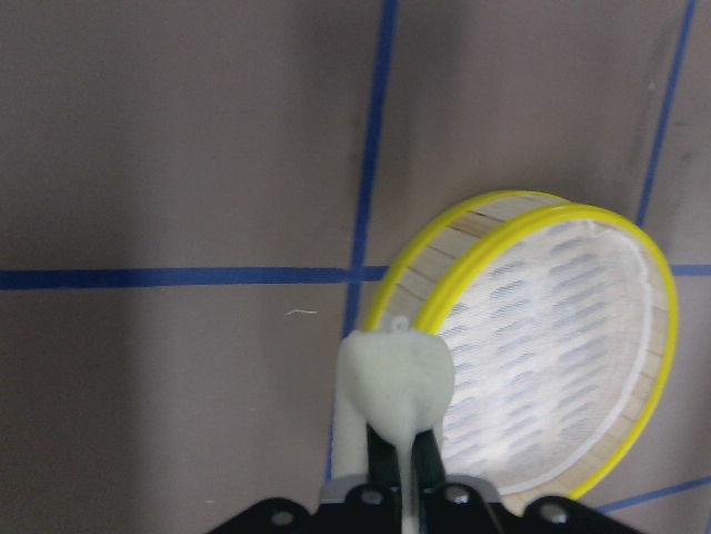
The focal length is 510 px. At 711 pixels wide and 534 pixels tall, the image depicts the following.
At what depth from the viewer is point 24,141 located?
234 millimetres

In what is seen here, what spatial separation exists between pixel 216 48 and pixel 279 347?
0.172 metres

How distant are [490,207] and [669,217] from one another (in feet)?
0.747

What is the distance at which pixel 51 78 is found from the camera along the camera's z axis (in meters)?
0.232

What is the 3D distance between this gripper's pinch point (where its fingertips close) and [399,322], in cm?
4.1

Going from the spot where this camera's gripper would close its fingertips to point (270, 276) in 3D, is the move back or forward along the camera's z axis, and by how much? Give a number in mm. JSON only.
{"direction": "forward", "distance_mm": 142}

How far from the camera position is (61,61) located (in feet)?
0.761

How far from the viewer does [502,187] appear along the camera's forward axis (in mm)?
358

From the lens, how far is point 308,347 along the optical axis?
32.6cm

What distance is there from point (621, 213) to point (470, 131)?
0.169m

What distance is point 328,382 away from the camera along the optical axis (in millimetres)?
339

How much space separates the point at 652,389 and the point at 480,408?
0.419 feet

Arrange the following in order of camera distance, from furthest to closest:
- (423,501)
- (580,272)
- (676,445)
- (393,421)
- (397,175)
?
(676,445) > (580,272) > (397,175) > (393,421) > (423,501)

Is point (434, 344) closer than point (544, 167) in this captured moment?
Yes

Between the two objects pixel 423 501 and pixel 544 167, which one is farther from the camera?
pixel 544 167

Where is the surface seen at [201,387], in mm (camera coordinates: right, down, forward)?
(-94, 72, 303)

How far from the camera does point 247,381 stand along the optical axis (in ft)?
1.030

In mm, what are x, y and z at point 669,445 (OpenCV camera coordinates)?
(331, 192, 548)

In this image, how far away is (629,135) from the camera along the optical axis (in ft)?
1.306

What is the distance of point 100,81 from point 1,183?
0.065m

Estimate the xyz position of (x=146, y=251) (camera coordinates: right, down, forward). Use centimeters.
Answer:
(-11.2, -0.7, 26.9)

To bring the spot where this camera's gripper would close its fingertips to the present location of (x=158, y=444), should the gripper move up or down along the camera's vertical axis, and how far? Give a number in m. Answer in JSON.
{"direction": "down", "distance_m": 0.046}

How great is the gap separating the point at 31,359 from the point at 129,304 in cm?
5.3

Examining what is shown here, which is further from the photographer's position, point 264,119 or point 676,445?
point 676,445

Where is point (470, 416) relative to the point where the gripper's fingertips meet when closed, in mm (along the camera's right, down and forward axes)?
(63, 43, 187)

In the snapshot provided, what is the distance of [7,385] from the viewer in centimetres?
25.8

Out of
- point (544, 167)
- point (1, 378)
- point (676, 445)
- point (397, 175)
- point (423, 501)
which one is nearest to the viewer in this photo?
point (423, 501)
